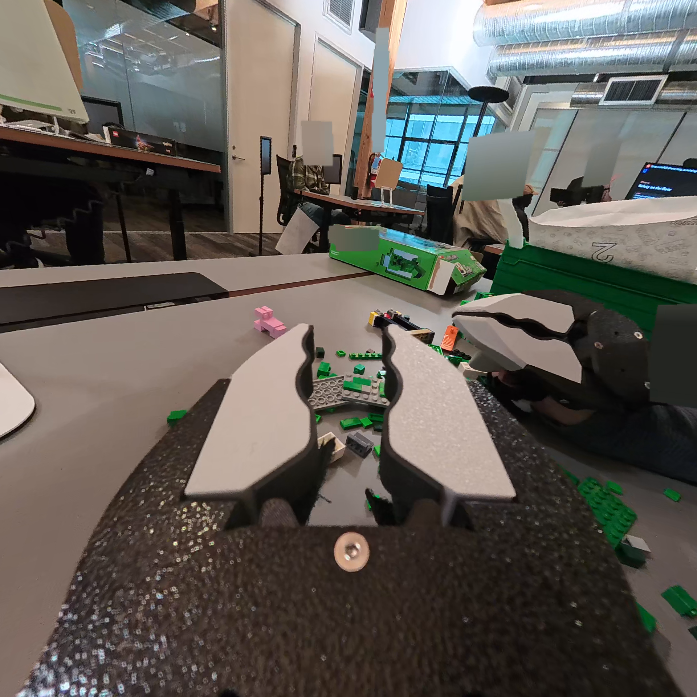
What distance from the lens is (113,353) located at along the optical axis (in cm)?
26.0

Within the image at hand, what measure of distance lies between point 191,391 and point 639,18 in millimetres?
5449

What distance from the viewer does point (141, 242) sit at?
9.667 feet

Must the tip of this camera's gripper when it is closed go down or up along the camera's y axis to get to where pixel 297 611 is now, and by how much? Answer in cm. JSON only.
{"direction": "down", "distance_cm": 4.8}

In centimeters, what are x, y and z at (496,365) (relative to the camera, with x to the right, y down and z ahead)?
(11.6, 1.3, 22.8)

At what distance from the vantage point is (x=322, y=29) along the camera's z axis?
364.9cm

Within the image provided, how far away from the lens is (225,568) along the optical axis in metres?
0.047

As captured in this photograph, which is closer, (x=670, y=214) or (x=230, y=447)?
(x=230, y=447)

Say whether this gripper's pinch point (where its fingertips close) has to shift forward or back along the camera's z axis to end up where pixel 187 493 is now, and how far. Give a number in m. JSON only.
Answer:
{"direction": "back", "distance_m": 0.082}

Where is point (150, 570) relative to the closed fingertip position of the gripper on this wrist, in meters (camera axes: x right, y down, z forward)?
(-0.034, 0.047, -0.094)

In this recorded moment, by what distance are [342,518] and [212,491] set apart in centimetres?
12.9

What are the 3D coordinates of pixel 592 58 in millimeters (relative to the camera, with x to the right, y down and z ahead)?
(3142, -3730, 3763)

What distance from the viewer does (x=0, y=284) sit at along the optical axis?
0.327 metres

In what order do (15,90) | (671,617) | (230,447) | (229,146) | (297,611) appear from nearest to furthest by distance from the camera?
(297,611) → (230,447) → (671,617) → (15,90) → (229,146)

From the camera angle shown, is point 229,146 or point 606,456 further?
point 229,146

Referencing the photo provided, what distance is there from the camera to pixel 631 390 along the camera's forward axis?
0.198 meters

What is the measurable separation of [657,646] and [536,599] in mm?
185

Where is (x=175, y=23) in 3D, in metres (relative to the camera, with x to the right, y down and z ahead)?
(-1.616, -3.043, 2.737)

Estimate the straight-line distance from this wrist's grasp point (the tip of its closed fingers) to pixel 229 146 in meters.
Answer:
4.280

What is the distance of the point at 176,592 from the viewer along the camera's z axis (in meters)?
0.045

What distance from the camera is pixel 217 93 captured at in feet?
10.505

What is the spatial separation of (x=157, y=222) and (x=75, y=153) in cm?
270.1

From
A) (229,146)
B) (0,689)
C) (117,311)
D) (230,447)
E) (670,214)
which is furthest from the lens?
(229,146)

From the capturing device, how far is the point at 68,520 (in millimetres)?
143

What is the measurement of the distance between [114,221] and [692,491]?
4.406 meters

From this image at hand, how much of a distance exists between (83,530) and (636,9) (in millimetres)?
5467

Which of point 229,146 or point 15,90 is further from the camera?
point 229,146
